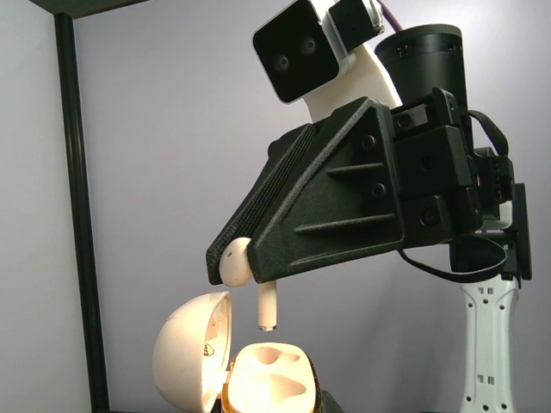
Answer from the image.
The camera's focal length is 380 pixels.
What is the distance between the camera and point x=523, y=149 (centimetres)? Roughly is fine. 67 cm
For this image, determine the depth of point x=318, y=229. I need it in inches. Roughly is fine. 5 in
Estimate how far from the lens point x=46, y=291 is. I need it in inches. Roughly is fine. 31 in
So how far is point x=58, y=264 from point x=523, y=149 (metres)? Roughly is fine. 0.96 m
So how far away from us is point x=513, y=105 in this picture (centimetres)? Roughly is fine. 67 cm
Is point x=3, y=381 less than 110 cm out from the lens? yes
